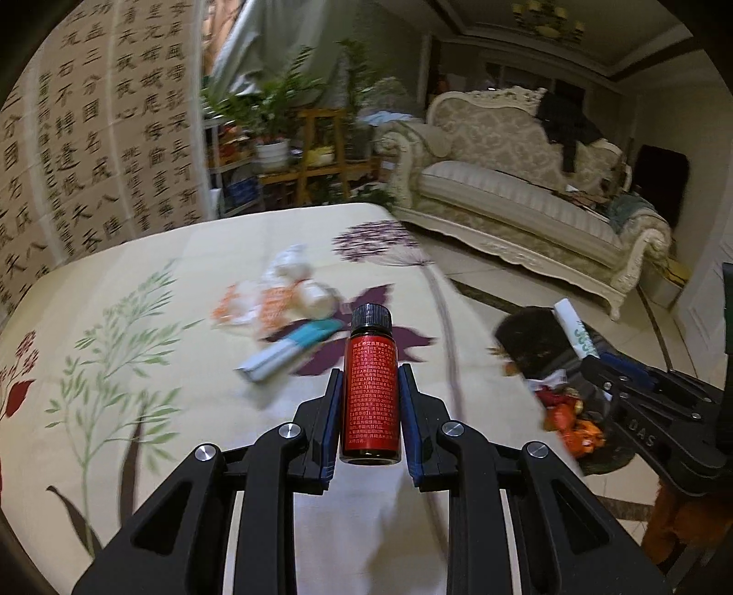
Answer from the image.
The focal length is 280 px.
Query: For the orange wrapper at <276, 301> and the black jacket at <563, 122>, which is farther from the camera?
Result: the black jacket
